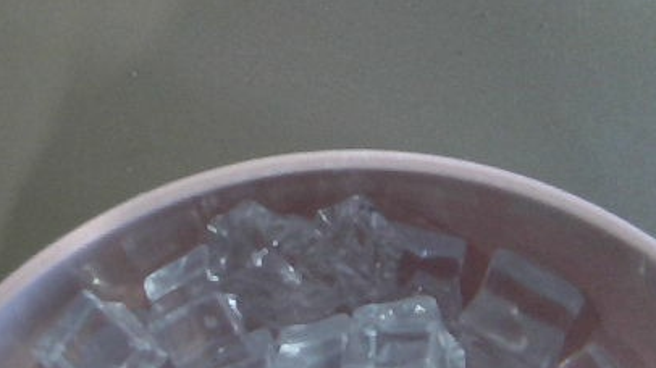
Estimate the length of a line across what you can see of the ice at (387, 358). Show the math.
True size ~ 2.9 cm
Opposite edges: (344, 358), (462, 358)
Size in pixels = 462 - 344 = 118 px
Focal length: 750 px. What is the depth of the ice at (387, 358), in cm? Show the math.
Distance = focal length * true size / size in pixels = 750 * 2.9 / 118 = 18.4 cm
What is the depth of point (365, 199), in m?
0.184
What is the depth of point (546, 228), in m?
0.154
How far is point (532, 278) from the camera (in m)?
0.183
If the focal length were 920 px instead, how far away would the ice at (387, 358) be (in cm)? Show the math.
Distance = focal length * true size / size in pixels = 920 * 2.9 / 118 = 22.6 cm
